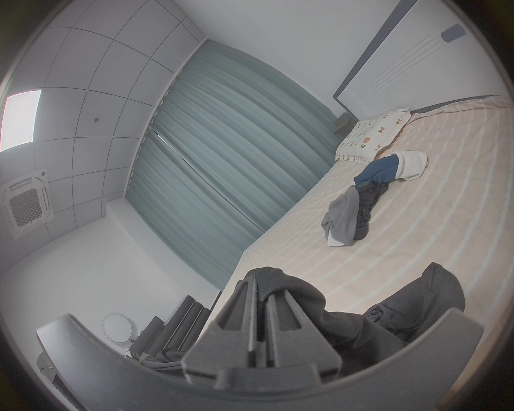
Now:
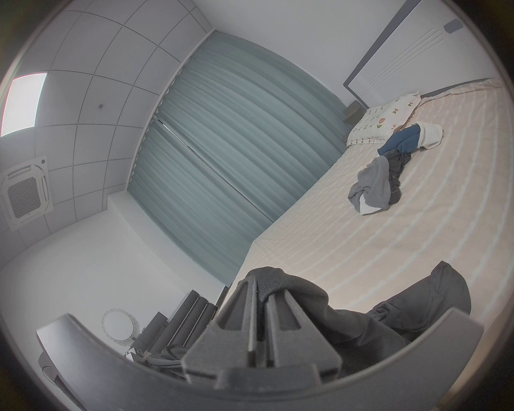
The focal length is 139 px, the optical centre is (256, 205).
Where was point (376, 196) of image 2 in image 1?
[340, 233]
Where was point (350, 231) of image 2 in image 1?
[317, 260]
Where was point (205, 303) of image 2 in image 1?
[200, 308]
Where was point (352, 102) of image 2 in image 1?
[343, 114]
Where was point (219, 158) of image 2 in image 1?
[211, 170]
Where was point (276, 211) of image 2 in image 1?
[267, 222]
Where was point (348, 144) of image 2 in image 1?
[336, 159]
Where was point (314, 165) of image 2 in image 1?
[304, 177]
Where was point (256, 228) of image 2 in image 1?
[247, 238]
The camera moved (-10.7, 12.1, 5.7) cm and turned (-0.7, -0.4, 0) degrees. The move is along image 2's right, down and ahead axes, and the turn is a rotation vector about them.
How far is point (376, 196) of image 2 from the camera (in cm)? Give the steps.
Same point in image 1: (340, 233)
Lens distortion: too large to triangulate
Depth ~ 37.3 cm
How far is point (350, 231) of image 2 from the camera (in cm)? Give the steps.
Same point in image 1: (317, 260)
Lens distortion: too large to triangulate
Depth ~ 46.9 cm
